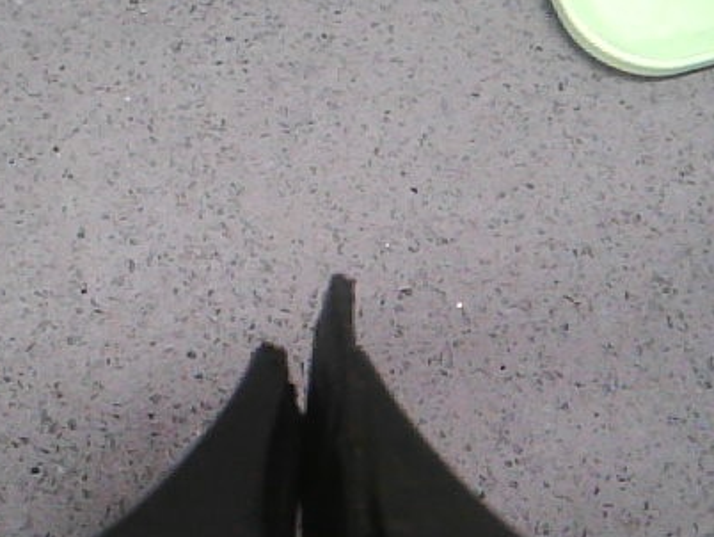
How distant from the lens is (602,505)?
0.906ft

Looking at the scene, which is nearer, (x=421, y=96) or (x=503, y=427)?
(x=503, y=427)

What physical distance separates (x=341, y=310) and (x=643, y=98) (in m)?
0.245

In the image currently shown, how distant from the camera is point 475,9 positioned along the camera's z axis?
1.103 feet

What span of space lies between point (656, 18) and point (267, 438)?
11.89 inches

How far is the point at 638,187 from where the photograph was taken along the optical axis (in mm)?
317

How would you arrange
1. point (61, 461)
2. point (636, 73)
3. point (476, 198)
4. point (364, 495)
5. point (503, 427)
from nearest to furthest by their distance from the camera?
point (364, 495) → point (61, 461) → point (503, 427) → point (476, 198) → point (636, 73)

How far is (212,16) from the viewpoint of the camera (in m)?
0.320

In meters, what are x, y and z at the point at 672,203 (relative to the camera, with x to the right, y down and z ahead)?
(0.112, -0.023, 0.317)

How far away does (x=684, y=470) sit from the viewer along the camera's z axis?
28.3cm

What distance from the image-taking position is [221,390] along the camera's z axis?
0.273 meters

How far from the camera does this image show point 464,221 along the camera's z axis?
30.4 centimetres

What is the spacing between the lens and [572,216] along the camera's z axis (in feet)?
1.017

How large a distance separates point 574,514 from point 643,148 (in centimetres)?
13.4

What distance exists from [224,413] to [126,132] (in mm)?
221

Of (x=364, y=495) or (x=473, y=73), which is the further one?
(x=473, y=73)

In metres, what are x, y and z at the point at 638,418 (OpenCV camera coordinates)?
(0.090, 0.047, 0.287)

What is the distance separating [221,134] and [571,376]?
0.144 m

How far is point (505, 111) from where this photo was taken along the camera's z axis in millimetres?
322

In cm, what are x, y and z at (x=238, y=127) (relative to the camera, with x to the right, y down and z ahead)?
(-4.2, -5.0, 30.5)

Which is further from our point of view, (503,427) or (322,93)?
(322,93)

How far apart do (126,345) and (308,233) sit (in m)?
0.070

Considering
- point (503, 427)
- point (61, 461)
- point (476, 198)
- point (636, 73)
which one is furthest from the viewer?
point (636, 73)
